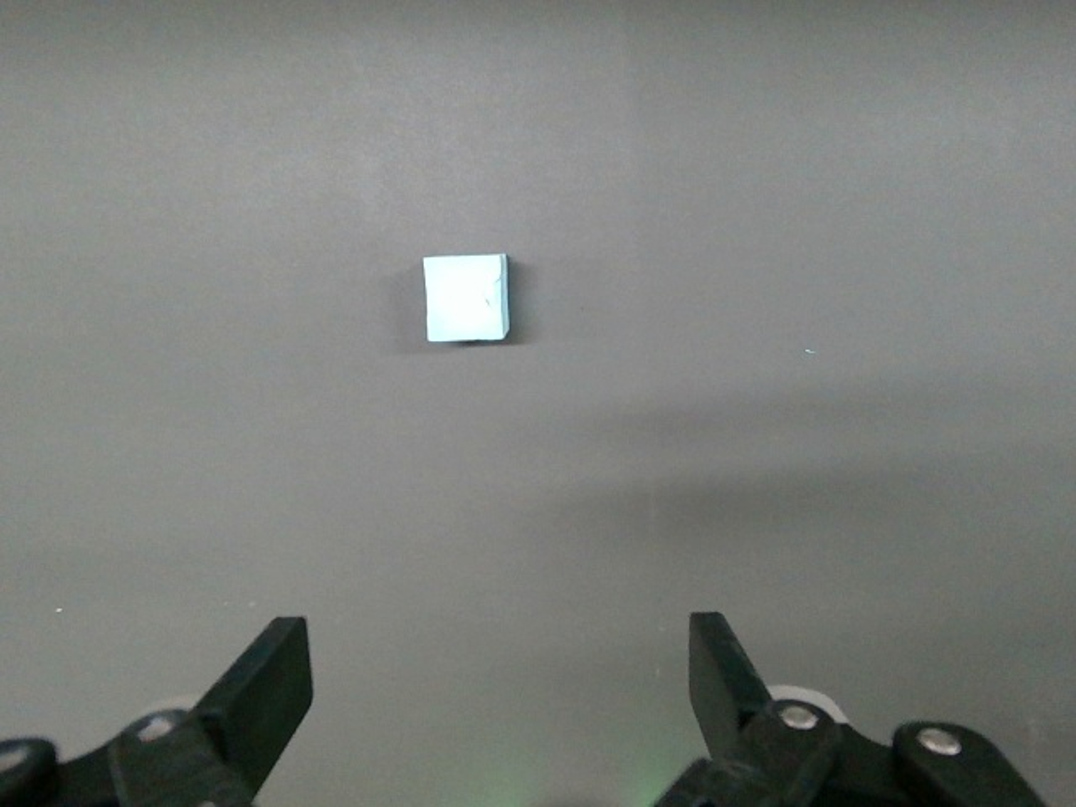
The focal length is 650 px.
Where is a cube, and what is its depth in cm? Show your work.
Location: (464, 284)
Edges: (465, 257), (468, 341)
Span in pixels = √((468 − 465)² + (341 − 257)²) = 84 px
Real span ≈ 6.5 cm
Distance from the camera = focal length × real span / span in pixels = 650 × 6.5 / 84 = 50.3 cm
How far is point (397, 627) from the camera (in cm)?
61.1
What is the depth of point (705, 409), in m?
0.558
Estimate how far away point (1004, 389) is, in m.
0.549
